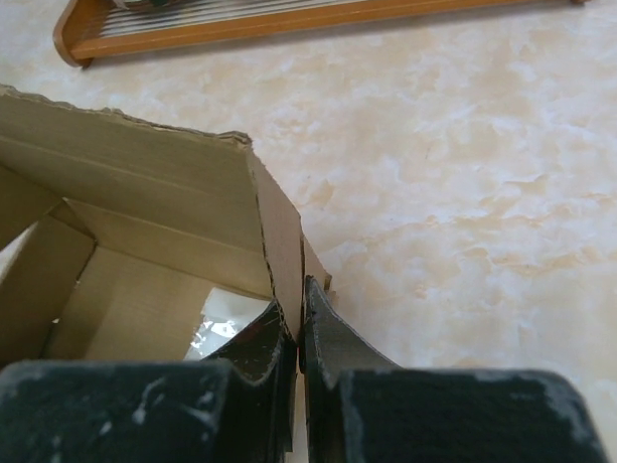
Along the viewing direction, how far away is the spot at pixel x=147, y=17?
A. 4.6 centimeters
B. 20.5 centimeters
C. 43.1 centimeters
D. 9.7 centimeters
C
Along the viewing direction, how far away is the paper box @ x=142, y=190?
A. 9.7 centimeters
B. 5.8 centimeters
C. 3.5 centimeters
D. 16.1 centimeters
D
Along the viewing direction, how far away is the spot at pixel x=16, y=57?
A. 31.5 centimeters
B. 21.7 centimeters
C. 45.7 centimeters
C
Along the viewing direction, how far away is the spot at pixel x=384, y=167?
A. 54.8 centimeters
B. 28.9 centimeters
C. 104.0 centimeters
B
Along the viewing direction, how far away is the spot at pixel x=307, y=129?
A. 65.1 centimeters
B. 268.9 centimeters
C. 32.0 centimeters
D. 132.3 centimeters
C
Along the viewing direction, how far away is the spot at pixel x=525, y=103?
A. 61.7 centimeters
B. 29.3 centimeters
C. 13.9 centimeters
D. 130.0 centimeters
B
